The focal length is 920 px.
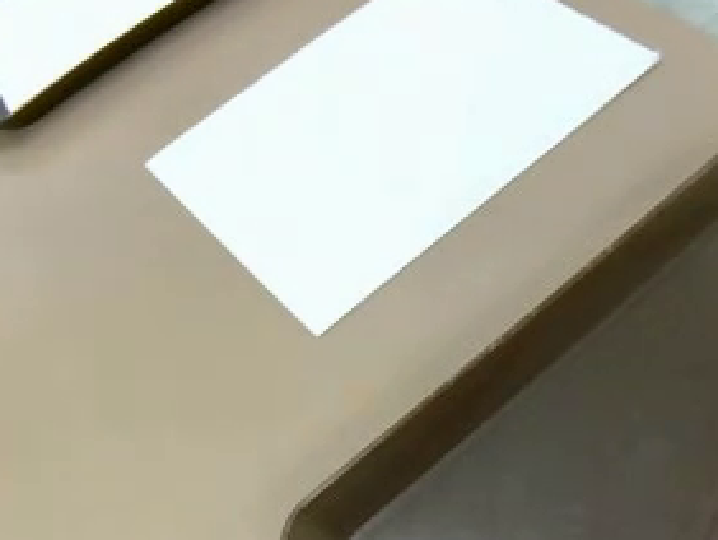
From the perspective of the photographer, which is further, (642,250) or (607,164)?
(607,164)

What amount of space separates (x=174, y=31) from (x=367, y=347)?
0.361 meters

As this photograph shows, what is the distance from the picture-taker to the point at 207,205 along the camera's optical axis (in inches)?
23.57

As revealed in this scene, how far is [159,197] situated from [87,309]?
9.4cm

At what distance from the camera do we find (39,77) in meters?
0.734

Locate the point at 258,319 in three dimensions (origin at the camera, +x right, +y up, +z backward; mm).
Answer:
(-59, -29, -534)

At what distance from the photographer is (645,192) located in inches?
20.55

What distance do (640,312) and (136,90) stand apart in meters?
0.424

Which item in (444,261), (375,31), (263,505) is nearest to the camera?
(263,505)

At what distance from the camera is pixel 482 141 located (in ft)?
1.888

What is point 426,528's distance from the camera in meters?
0.427

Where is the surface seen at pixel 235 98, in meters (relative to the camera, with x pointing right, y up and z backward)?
(-0.090, 0.125, -0.657)

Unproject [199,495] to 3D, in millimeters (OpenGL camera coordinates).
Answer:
(-86, -119, -475)

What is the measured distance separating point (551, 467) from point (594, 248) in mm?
139

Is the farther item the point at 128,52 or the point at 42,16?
the point at 42,16

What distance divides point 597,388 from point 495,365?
5.4 centimetres

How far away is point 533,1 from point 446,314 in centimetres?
27.5

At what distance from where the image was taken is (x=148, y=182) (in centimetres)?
62.7

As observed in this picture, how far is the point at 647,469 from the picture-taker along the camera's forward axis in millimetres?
417

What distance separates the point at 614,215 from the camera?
518 millimetres

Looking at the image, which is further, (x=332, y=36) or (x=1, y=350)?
(x=332, y=36)

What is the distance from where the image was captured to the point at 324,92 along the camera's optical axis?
637mm

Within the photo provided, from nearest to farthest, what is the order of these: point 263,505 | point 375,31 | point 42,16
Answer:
point 263,505
point 375,31
point 42,16
